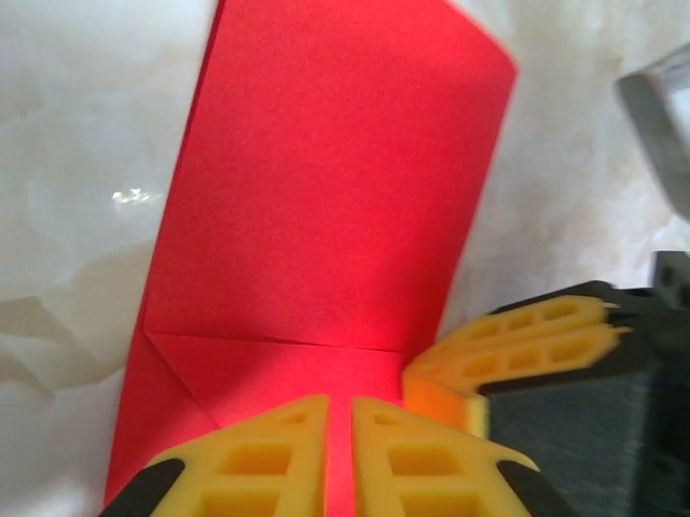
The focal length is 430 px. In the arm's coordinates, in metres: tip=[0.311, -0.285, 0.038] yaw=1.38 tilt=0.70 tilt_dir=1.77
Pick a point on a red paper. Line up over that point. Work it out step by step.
Red paper: at (343, 126)
Where the gripper would land: (284, 375)
Offset right in the image ≈ 0.019 m
Offset up in the image ≈ 0.065 m
Image right, in the arm's axes = (cos(yaw), sin(yaw)) = (cos(1.38), sin(1.38)) = (0.190, 0.982)
Image up, in the arm's axes = (-sin(yaw), cos(yaw)) = (-0.982, 0.190)
Move = offset right * image right + offset up * image up = 0.019 * (0.190, 0.982) + 0.065 * (-0.982, 0.190) = (-0.060, 0.031) m
Goal = tip + move = (0.311, -0.285) + (-0.060, 0.031) = (0.251, -0.254) m
Length of the move = sqrt((-0.060)^2 + 0.031^2) = 0.068 m
Lined up before moving (within 0.02 m)? 0.068 >= 0.02, so no
